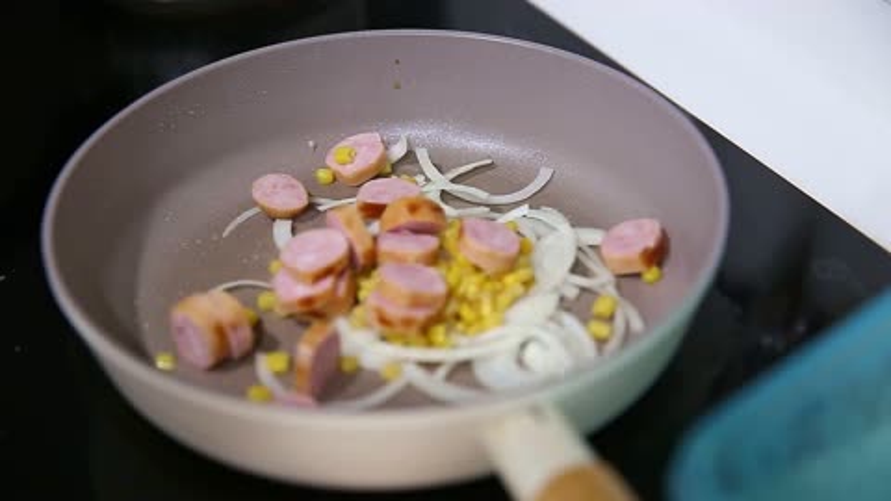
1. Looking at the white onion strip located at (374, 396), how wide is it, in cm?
I'd say 0.5cm.
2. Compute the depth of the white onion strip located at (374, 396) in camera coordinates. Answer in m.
Approximately 0.611m.
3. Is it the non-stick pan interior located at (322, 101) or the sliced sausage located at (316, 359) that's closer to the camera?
That's the sliced sausage.
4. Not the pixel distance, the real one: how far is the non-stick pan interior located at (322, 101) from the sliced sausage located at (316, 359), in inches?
Close to 6.9in.
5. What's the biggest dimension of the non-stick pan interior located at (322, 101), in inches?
Best guess, 10.8in.
